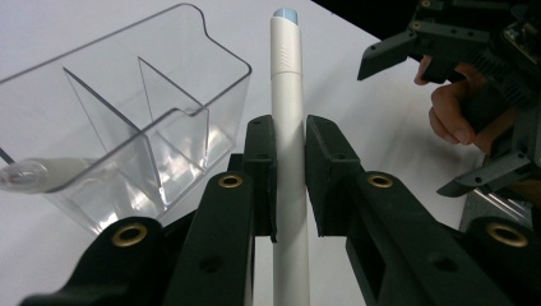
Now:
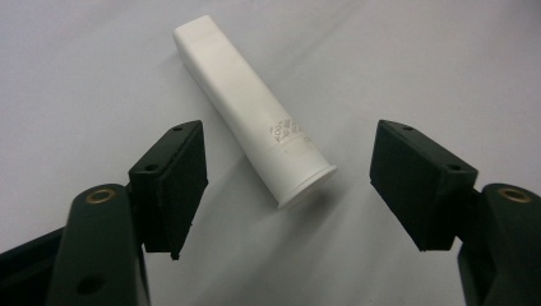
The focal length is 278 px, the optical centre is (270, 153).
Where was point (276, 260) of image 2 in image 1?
out of view
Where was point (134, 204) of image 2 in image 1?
on the gripper
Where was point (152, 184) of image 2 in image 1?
on the gripper
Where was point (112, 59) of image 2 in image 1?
out of view
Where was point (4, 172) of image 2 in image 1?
out of view
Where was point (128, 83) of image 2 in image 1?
out of view
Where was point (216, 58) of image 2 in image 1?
out of view
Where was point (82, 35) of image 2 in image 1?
out of view
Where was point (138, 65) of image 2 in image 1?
out of view
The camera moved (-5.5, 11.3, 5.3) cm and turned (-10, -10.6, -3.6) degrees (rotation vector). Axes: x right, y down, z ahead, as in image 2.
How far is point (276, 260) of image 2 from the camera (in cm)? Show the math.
Same point in image 1: out of view, so can't triangulate
Depth ≈ 11.0 cm
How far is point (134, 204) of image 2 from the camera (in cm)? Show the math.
Same point in image 1: it moves with the camera, so can't triangulate
Depth ≈ 6.8 cm
